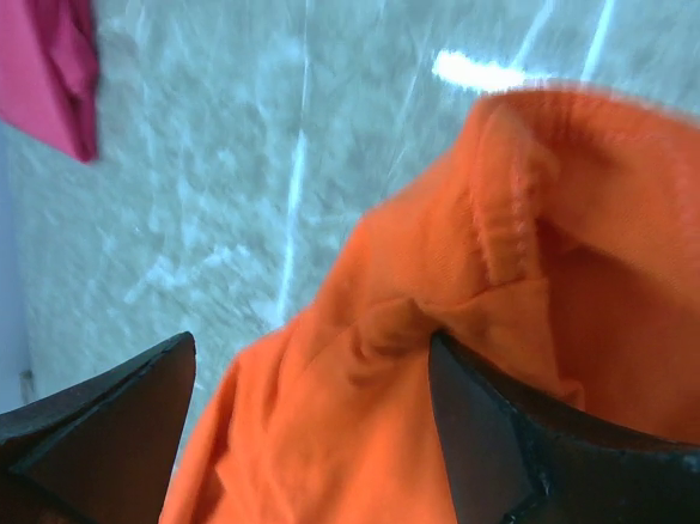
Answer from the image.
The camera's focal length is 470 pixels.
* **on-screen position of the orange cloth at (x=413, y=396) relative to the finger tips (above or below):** Below
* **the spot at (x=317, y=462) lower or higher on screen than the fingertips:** Lower
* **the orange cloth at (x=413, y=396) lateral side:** Right
